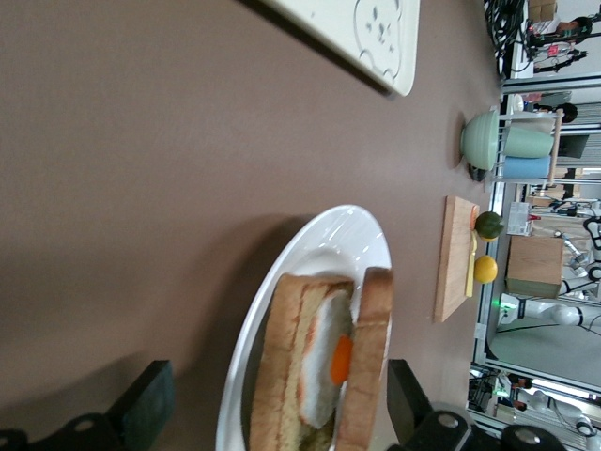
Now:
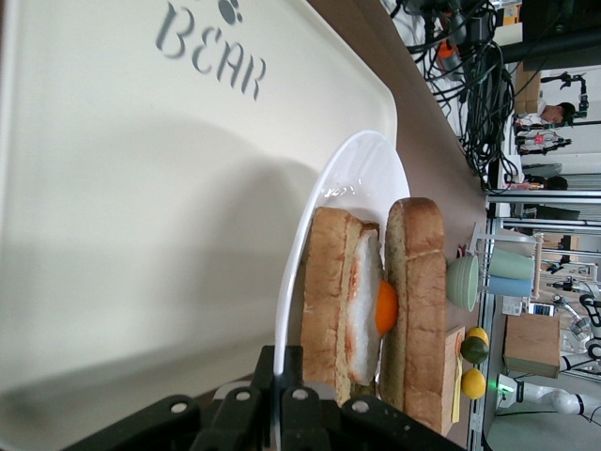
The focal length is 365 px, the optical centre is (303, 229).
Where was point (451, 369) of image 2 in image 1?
[466, 238]
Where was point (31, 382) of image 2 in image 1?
out of view
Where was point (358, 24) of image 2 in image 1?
out of view
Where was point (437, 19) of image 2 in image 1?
out of view
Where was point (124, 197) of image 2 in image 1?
out of view
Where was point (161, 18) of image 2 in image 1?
out of view
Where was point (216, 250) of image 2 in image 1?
out of view
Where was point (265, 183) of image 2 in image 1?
out of view
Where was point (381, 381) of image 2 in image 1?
out of view
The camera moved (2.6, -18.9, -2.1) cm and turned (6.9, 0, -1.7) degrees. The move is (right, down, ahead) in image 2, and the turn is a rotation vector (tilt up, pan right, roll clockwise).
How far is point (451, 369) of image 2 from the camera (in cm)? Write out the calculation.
Match in image 1: (466, 238)
Lens distortion: small
Without the rotation = (466, 238) rotated by (-6.9, 0, 1.7) degrees = (467, 287)
Shift in y = 287 - 369 = -82 px
Pixels from centre = 287 - 229 = 58 px
Depth = (focal length * move down - pixels from centre * move ahead) / shift = (365 * (-18.9) - 58 * (-2.1)) / (-82) = (-6898.5 - (-121.8)) / (-82) = -6776.7 / (-82) = 82.6 cm
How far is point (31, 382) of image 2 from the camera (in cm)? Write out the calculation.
Match in image 1: out of view, so can't triangulate
Estimated depth ~ 14.0 cm
